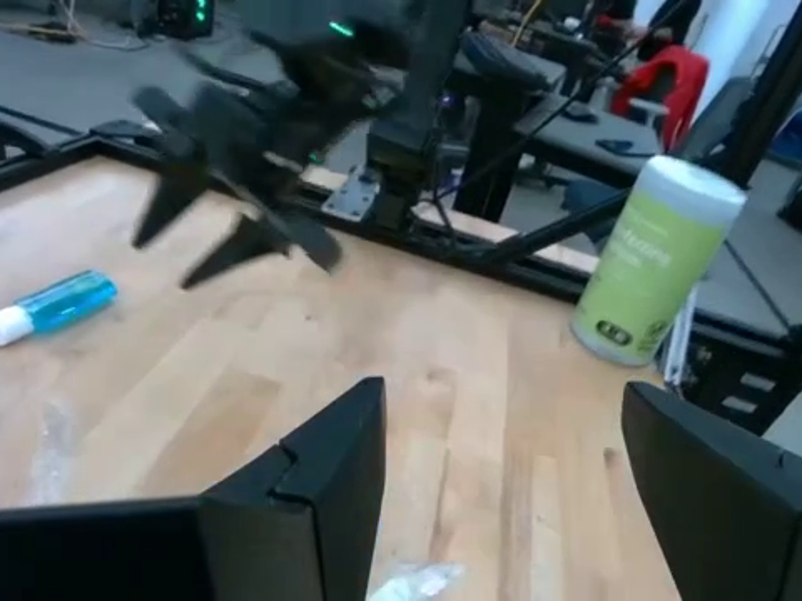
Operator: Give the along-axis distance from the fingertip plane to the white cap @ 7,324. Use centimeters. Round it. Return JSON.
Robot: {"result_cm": 26}
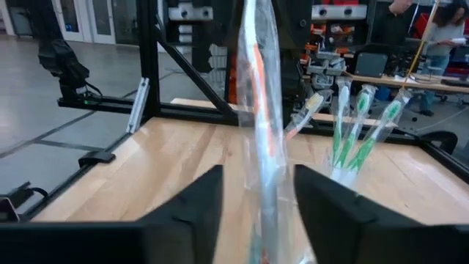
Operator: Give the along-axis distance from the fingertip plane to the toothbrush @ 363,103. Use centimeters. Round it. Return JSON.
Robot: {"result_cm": 25}
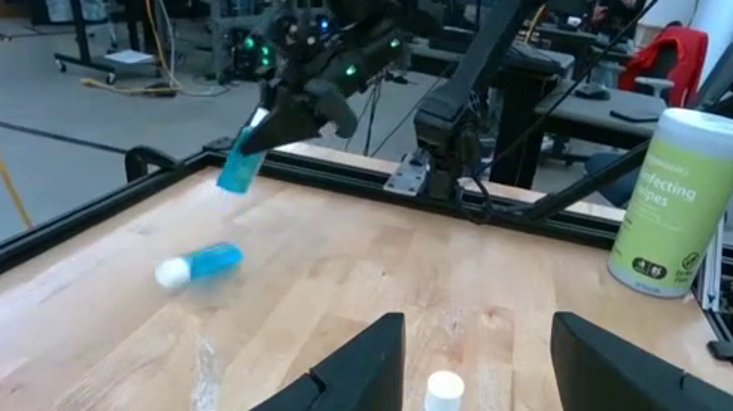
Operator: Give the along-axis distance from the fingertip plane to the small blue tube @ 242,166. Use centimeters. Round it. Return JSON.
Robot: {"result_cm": 38}
